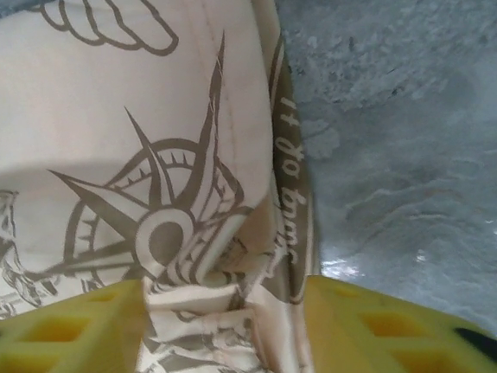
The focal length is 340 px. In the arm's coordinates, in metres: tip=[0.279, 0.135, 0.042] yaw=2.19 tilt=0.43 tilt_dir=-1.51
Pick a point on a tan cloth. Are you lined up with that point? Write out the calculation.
Tan cloth: at (111, 118)
Going straight down, the gripper lands at: (247, 259)
Error right in the picture ~ -0.049 m
Error up in the picture ~ 0.046 m
Picture right, in the arm's axes = (cos(yaw), sin(yaw)) = (cos(2.19), sin(2.19)) = (-0.580, 0.814)
Picture up, in the arm's axes = (-sin(yaw), cos(yaw)) = (-0.814, -0.580)
Move = error right * picture right + error up * picture up = -0.049 * (-0.580, 0.814) + 0.046 * (-0.814, -0.580) = (-0.009, -0.067) m
New position = tip + move = (0.279, 0.135) + (-0.009, -0.067) = (0.270, 0.068) m
Length of the move = sqrt((-0.009)**2 + (-0.067)**2) = 0.068 m
Lined up (within 0.02 m)? 0.068 >= 0.02, so no
